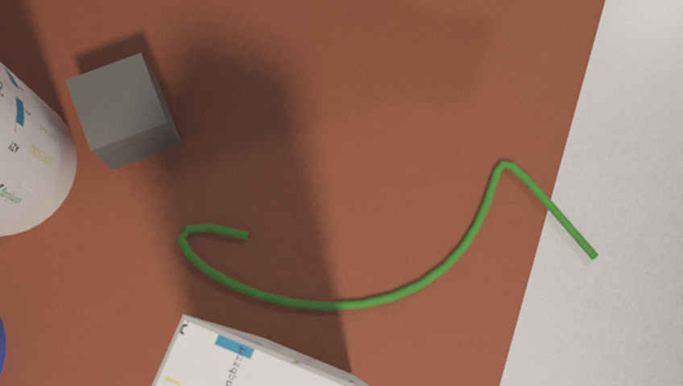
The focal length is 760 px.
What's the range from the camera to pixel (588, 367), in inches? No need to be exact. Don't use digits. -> Twelve inches.
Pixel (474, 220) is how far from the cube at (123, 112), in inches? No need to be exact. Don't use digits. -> Six inches.
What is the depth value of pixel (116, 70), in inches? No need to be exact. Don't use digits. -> Twelve inches.
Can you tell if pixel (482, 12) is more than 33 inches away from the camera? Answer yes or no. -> No.
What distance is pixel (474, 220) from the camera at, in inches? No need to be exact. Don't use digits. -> Thirteen inches.
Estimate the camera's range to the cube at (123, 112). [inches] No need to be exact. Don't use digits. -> Twelve inches.
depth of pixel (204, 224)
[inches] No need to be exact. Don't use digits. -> Twelve inches.
